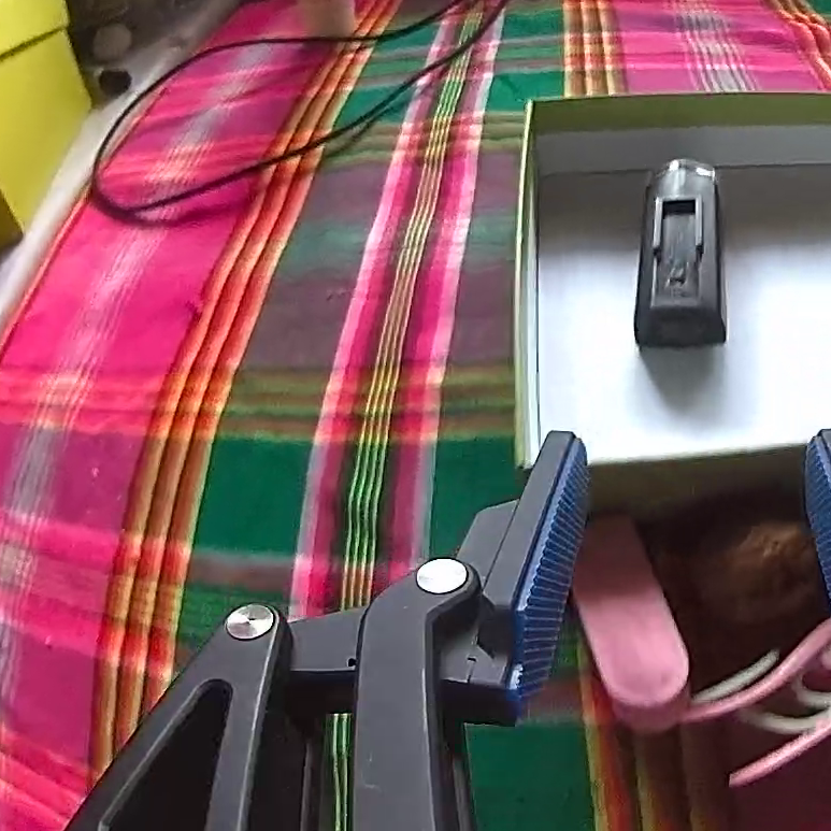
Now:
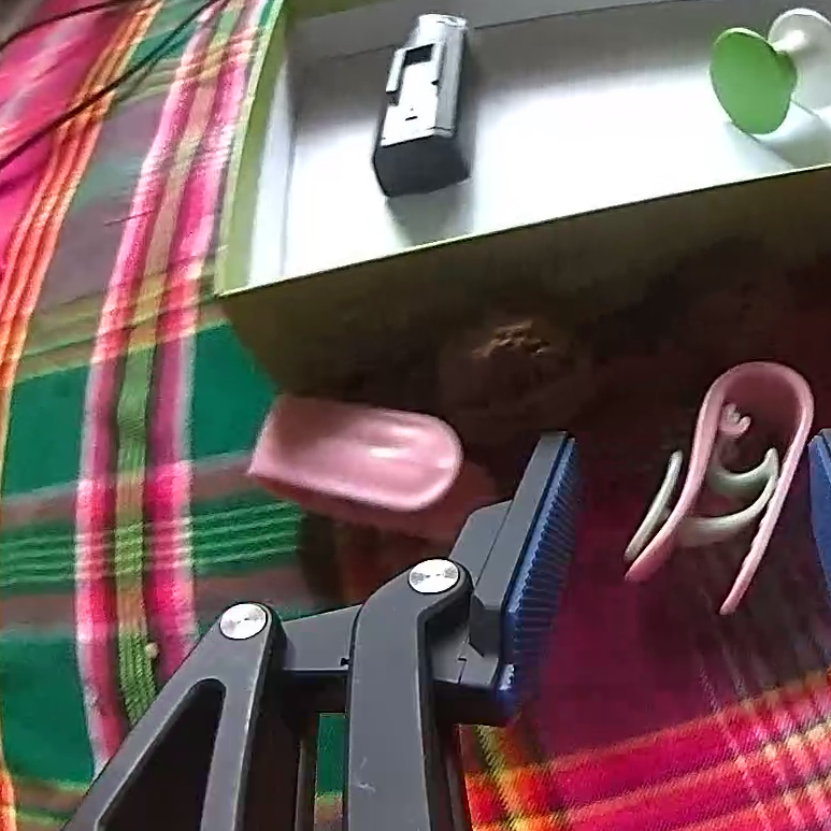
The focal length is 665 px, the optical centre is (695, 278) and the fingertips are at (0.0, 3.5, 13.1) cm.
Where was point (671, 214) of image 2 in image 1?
out of view
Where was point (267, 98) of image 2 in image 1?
[526, 221]
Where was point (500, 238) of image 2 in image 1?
[787, 449]
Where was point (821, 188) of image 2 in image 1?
out of view
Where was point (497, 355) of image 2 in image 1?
[768, 560]
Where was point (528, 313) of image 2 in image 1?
[795, 520]
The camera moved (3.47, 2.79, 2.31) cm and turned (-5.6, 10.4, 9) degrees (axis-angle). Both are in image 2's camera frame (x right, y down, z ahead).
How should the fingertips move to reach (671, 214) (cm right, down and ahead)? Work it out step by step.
Match in image 1: out of view, so can't triangulate
Depth by eye ≈ 13.4 cm
Right of the camera = (x - centre x) × depth / focal length = (671 - 695) × 13.4 / 665 = -0.5 cm
Down from the camera = (y - centre y) × depth / focal length = (214 - 278) × 13.4 / 665 = -1.3 cm
Offset = (right, down, depth) - fingertips = (-0.5, -1.3, 13.4) - (0.0, 3.5, 13.1) = (-0.5, -4.8, 0.3) cm
Between the fingers? no
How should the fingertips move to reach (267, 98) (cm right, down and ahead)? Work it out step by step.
Match in image 1: (526, 221)
Lens distortion: too large to triangulate
Depth by eye ≈ 15.5 cm
Right of the camera ≈ -12.1 cm
Down from the camera ≈ -5.1 cm
Offset = (right, down, depth) - fingertips = (-12.1, -5.1, 15.5) - (0.0, 3.5, 13.1) = (-12.1, -8.6, 2.4) cm
Between the fingers? no
